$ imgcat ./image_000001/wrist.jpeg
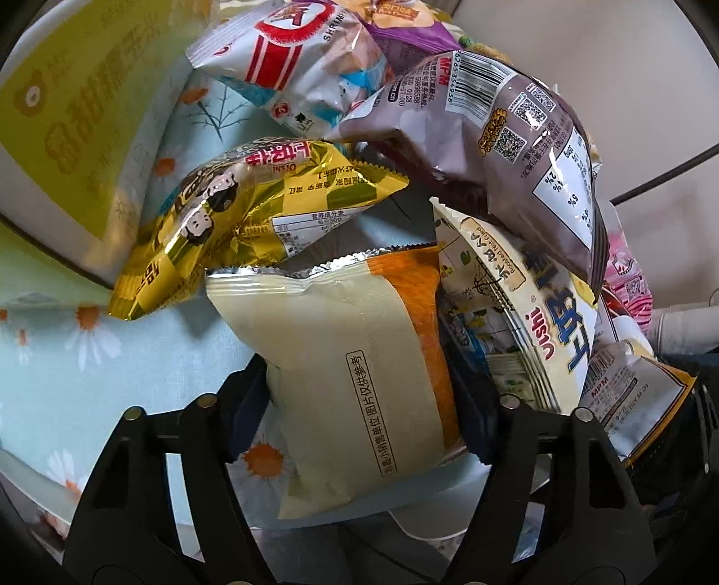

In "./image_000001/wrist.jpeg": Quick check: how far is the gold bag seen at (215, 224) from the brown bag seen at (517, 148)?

9.6 centimeters

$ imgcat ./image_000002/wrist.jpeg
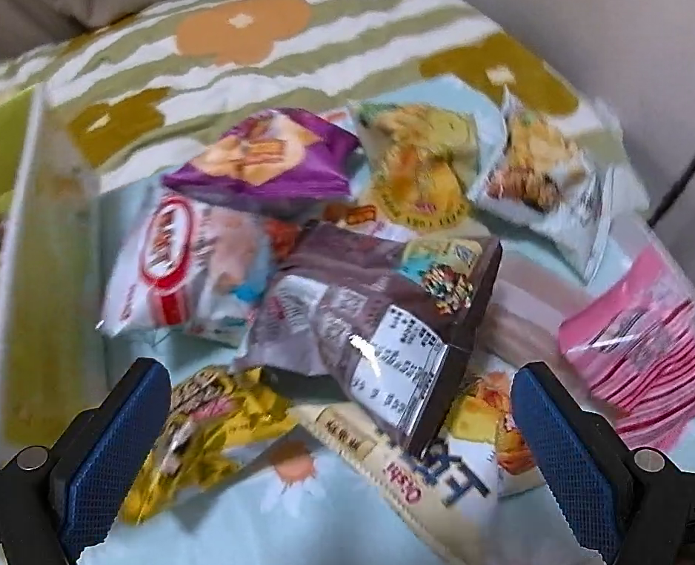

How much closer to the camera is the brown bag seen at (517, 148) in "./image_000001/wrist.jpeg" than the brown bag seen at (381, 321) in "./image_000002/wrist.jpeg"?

12.5 centimeters

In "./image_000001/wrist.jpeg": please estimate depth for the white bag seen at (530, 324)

7.2 centimeters

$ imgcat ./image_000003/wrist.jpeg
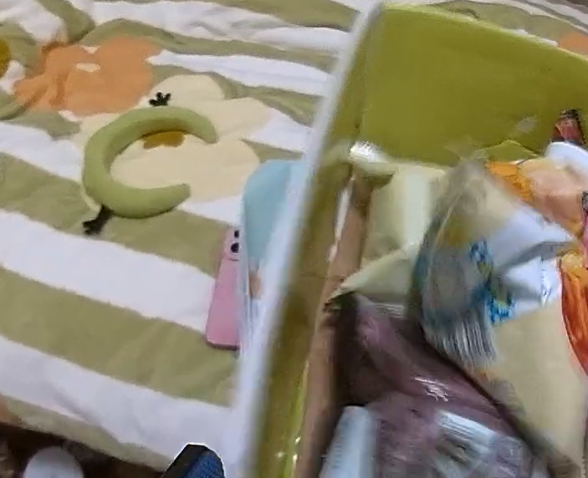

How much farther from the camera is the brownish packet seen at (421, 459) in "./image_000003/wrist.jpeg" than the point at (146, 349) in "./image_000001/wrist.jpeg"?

7.8 centimeters

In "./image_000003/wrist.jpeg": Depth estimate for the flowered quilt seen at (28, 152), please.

63.9 centimeters

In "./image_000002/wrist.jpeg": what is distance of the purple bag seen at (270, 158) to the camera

29.7 centimeters

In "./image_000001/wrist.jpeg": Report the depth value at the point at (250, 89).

11.4 centimeters

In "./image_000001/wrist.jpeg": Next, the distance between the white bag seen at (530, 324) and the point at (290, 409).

8.0 centimeters

